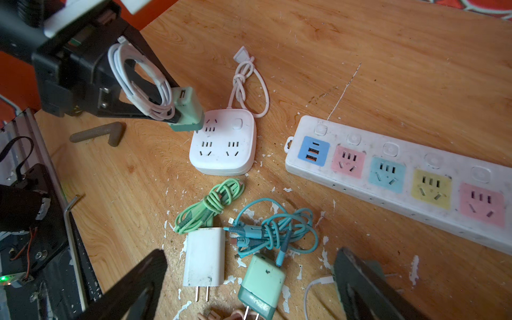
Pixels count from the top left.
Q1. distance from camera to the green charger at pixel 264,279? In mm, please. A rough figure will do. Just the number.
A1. 192

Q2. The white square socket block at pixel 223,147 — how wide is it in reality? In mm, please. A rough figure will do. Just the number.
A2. 101

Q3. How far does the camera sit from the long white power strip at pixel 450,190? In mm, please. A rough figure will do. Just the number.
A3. 191

